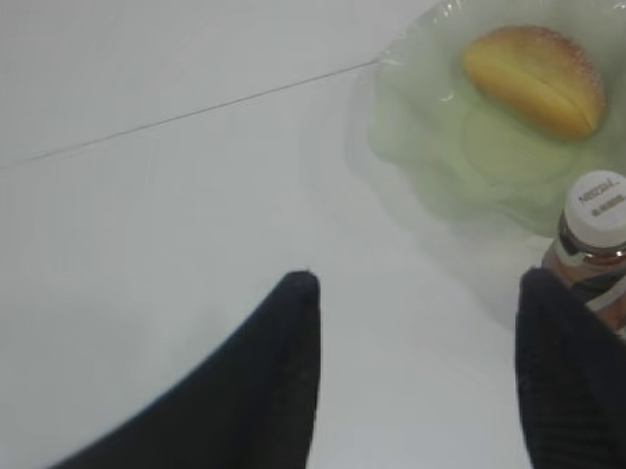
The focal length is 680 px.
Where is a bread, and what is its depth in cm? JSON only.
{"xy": [535, 79], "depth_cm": 47.0}
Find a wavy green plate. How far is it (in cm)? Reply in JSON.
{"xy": [418, 150], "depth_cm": 49.2}
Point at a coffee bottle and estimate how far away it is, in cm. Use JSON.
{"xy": [599, 246], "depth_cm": 30.3}
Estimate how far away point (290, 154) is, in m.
0.540
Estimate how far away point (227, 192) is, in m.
0.529
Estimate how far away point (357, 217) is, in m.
0.498
